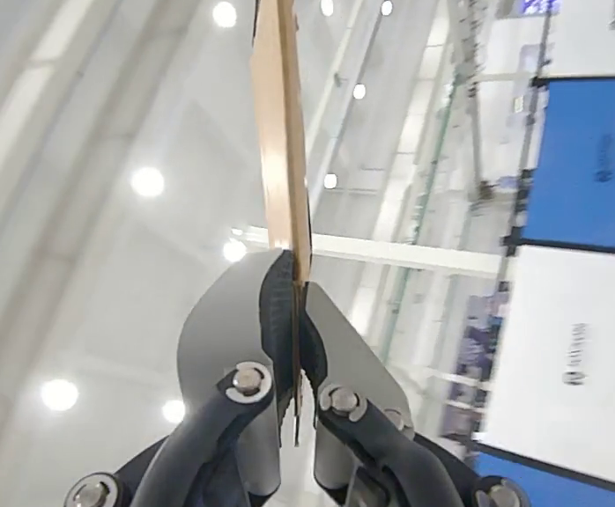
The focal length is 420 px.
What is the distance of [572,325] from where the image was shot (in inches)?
100.31

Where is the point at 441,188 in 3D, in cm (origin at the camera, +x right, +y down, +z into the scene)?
(167.6, -80.3, 538.7)

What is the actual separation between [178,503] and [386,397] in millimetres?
48

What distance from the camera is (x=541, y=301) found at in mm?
2688

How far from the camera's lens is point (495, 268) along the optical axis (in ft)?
10.36

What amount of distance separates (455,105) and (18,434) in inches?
230.45

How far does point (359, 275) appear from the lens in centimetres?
516.8

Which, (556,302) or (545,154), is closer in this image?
(556,302)

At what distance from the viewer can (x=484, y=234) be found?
4.95 m

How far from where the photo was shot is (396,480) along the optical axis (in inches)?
2.77

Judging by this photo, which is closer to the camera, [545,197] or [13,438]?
[13,438]

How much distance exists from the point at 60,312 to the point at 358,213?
3696mm

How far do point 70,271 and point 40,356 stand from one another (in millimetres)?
601

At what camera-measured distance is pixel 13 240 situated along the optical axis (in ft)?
8.95

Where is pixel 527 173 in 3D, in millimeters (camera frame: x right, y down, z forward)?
(1631, -591, 3201)

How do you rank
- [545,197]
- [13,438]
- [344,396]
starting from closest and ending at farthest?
[344,396]
[13,438]
[545,197]

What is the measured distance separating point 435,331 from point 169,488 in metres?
5.00

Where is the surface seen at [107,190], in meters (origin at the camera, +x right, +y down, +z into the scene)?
(-1.478, -0.466, 3.092)

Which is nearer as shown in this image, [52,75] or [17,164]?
[17,164]

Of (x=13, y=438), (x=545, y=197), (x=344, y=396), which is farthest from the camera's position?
(x=545, y=197)

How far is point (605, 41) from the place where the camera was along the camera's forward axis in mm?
3477

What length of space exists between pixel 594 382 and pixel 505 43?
4749 mm

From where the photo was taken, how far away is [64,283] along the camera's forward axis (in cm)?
279.8
